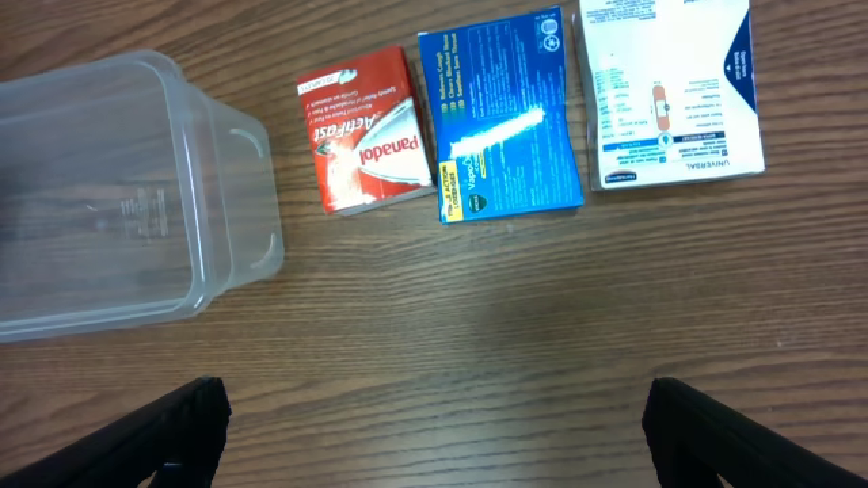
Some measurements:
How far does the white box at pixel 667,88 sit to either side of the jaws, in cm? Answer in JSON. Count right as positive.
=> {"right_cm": 12.1}
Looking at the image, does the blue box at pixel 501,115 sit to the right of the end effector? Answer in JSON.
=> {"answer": true}
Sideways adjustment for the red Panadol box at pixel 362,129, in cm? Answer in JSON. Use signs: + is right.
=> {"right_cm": -4.2}
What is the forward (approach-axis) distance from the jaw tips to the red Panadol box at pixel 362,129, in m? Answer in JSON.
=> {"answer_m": 0.197}
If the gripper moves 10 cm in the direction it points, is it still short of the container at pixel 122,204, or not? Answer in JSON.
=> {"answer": true}
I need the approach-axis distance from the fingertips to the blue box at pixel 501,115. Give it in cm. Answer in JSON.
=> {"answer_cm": 18.2}
